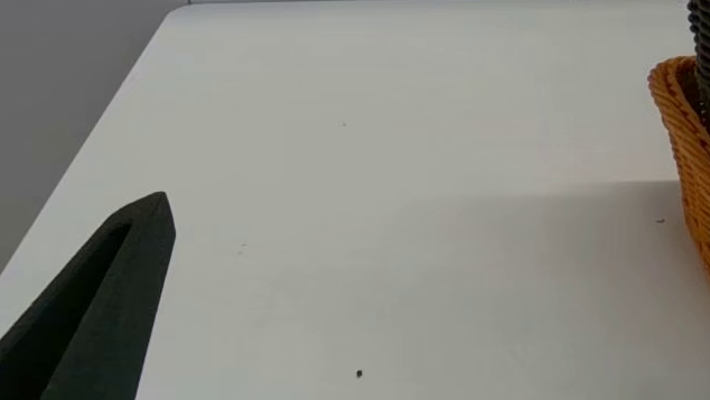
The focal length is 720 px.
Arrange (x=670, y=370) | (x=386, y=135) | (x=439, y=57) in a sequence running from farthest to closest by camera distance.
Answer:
1. (x=439, y=57)
2. (x=386, y=135)
3. (x=670, y=370)

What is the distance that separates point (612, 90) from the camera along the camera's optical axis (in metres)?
0.562

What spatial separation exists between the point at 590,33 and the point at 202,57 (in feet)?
1.116

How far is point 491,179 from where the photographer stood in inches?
18.89

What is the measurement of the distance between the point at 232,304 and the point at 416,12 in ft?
1.266

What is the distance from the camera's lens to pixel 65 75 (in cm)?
78.2

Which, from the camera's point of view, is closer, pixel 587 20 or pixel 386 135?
pixel 386 135

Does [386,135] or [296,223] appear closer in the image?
[296,223]

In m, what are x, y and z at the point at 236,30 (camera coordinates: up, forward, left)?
(0.151, 0.668, 0.105)

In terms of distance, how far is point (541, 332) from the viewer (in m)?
0.375

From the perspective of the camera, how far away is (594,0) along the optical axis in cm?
69.3

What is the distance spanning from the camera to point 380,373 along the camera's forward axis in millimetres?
360

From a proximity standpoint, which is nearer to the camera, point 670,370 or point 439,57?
point 670,370

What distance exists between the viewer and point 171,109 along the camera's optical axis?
0.568 meters

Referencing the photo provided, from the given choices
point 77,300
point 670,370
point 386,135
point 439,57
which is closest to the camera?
point 77,300

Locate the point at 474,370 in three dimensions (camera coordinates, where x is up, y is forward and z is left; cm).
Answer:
(-8.6, 35.7, -6.1)

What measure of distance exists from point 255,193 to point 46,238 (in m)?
0.131

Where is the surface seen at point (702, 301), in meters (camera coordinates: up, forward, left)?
(-0.056, 0.385, -0.193)

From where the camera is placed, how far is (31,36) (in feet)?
2.475

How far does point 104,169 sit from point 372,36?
265 millimetres

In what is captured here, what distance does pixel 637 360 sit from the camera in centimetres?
35.6

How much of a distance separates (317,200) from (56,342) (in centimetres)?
38.1

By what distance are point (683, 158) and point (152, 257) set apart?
12.46 inches
